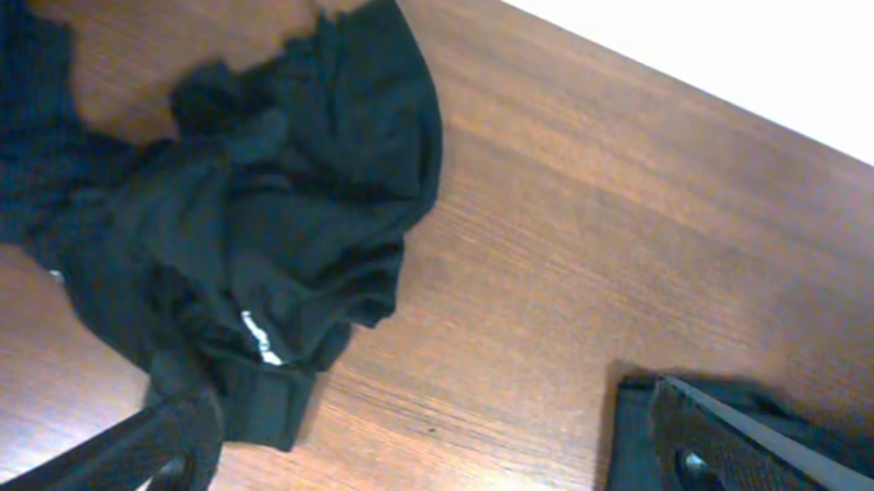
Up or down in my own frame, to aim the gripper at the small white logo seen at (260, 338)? down
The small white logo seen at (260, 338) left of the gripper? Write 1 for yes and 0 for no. 1
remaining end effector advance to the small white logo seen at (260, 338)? approx. 19.2 cm
